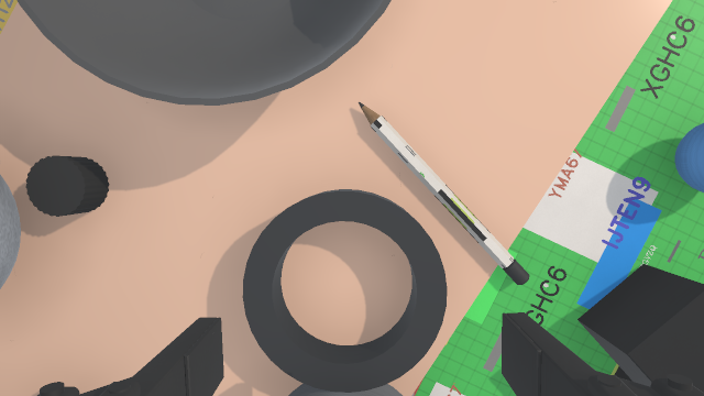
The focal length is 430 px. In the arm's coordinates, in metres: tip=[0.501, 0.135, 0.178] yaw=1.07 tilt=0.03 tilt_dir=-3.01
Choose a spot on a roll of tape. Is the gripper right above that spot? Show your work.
Roll of tape: at (320, 354)
Where the gripper would land: (363, 272)
Error right in the picture ≈ -0.024 m
Error up in the picture ≈ -0.040 m
Picture right, in the arm's axes = (cos(yaw), sin(yaw)) = (cos(1.07), sin(1.07)) = (0.480, 0.877)
Picture up, in the arm's axes = (-sin(yaw), cos(yaw)) = (-0.877, 0.480)
Move = error right × picture right + error up × picture up = -0.024 × (0.480, 0.877) + (-0.040) × (-0.877, 0.480) = (0.024, -0.040) m
Goal = tip + move = (0.501, 0.135) + (0.024, -0.040) = (0.525, 0.095) m
Distance to move = √(0.024² + (-0.040)²) = 0.047 m
Lined up (within 0.02 m)? 0.047 ≥ 0.02, so no
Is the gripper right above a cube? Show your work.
Cube: at (652, 326)
Where the gripper would land: (363, 272)
Error right in the picture ≈ 0.136 m
Error up in the picture ≈ -0.018 m
Picture right, in the arm's axes = (cos(yaw), sin(yaw)) = (cos(1.07), sin(1.07)) = (0.480, 0.877)
Picture up, in the arm's axes = (-sin(yaw), cos(yaw)) = (-0.877, 0.480)
Move = error right × picture right + error up × picture up = 0.136 × (0.480, 0.877) + (-0.018) × (-0.877, 0.480) = (0.081, 0.111) m
Goal = tip + move = (0.501, 0.135) + (0.081, 0.111) = (0.582, 0.246) m
Distance to move = √(0.081² + 0.111²) = 0.137 m
Lined up (within 0.02 m)? 0.137 ≥ 0.02, so no
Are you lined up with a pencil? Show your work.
Pencil: at (446, 196)
Where the gripper would land: (363, 272)
Error right in the picture ≈ 0.047 m
Error up in the picture ≈ 0.044 m
Picture right, in the arm's axes = (cos(yaw), sin(yaw)) = (cos(1.07), sin(1.07)) = (0.480, 0.877)
Picture up, in the arm's axes = (-sin(yaw), cos(yaw)) = (-0.877, 0.480)
Move = error right × picture right + error up × picture up = 0.047 × (0.480, 0.877) + 0.044 × (-0.877, 0.480) = (-0.016, 0.062) m
Goal = tip + move = (0.501, 0.135) + (-0.016, 0.062) = (0.485, 0.197) m
Distance to move = √((-0.016)² + 0.062²) = 0.064 m
Lined up (within 0.02 m)? 0.064 ≥ 0.02, so no
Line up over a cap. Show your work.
Cap: at (66, 185)
Where the gripper would land: (363, 272)
Error right in the picture ≈ -0.156 m
Error up in the picture ≈ 0.055 m
Picture right, in the arm's axes = (cos(yaw), sin(yaw)) = (cos(1.07), sin(1.07)) = (0.480, 0.877)
Picture up, in the arm's axes = (-sin(yaw), cos(yaw)) = (-0.877, 0.480)
Move = error right × picture right + error up × picture up = -0.156 × (0.480, 0.877) + 0.055 × (-0.877, 0.480) = (-0.123, -0.110) m
Goal = tip + move = (0.501, 0.135) + (-0.123, -0.110) = (0.378, 0.025) m
Distance to move = √((-0.123)² + (-0.110)²) = 0.165 m
Lined up already (within 0.02 m)? 0.165 ≥ 0.02, so no
